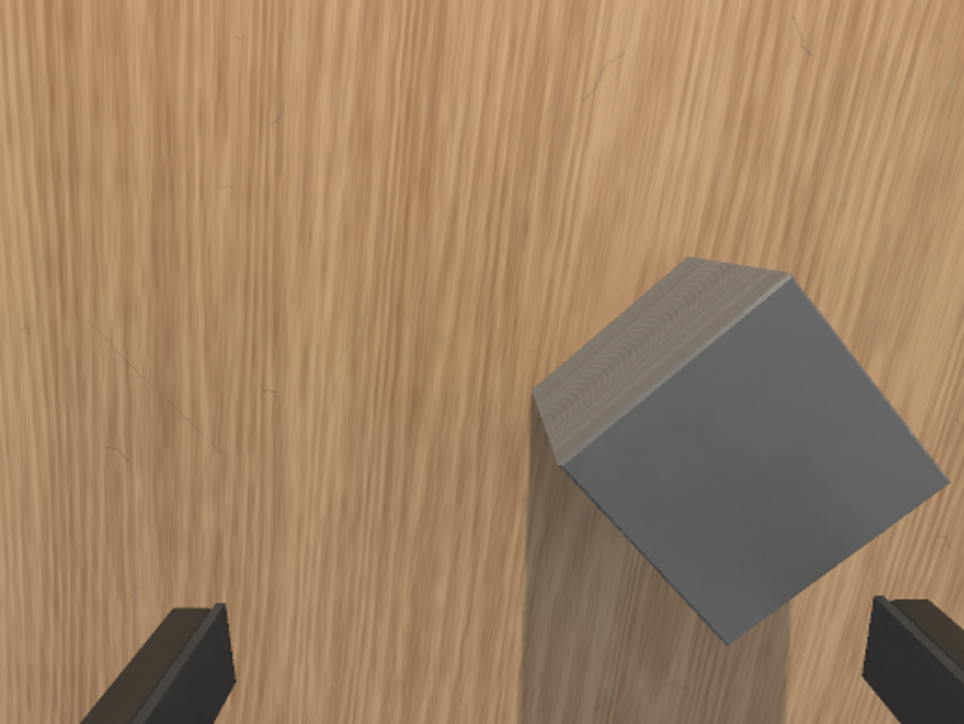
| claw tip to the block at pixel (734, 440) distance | 4.2 cm. |
